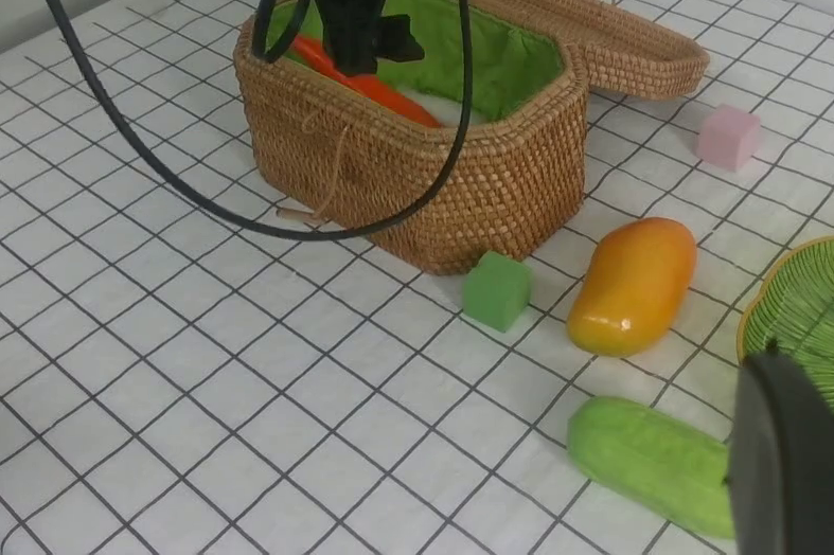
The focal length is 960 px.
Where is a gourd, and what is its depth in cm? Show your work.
Pixel: (654, 460)
Edges: (639, 502), (680, 422)
Size in pixels = √((680 − 639)² + (502 − 422)²) = 90 px
Physical size ≈ 5.0 cm
Distance from the camera = focal length × physical size / size in pixels = 960 × 5.0 / 90 = 53.3 cm
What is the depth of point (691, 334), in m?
0.65
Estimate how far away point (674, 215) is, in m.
0.74
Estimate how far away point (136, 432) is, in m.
0.61
